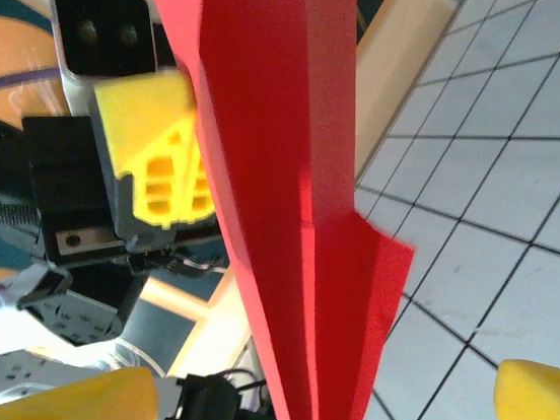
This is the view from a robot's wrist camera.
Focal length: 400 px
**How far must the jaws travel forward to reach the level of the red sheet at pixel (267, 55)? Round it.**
3 centimetres

